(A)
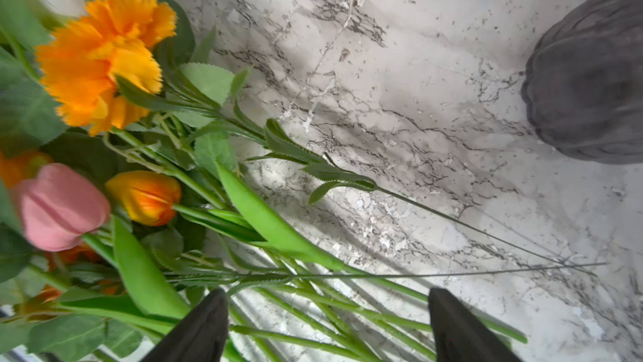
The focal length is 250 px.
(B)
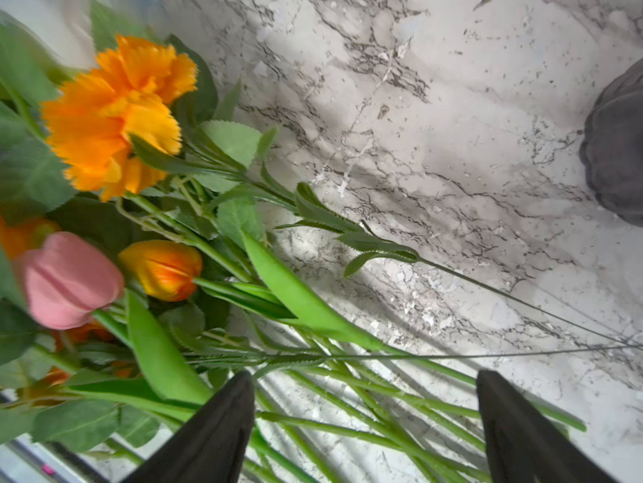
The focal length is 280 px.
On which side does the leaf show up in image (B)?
Left.
